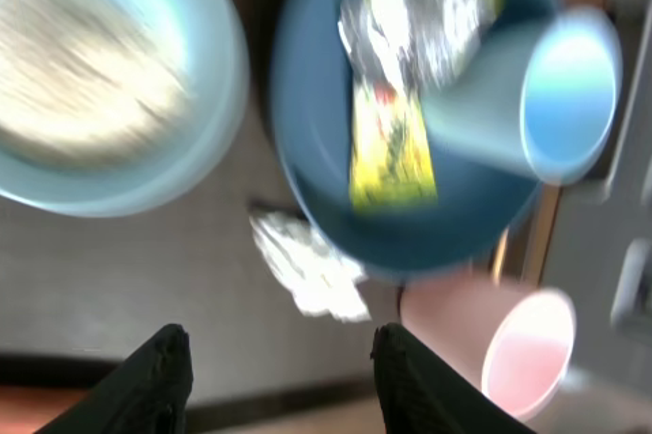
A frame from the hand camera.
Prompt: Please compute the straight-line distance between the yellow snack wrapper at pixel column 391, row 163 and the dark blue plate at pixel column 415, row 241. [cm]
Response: 5.0cm

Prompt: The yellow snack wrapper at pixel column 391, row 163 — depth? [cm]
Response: Estimated at 27.3cm.

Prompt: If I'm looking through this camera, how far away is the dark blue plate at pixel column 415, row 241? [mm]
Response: 274mm or so.

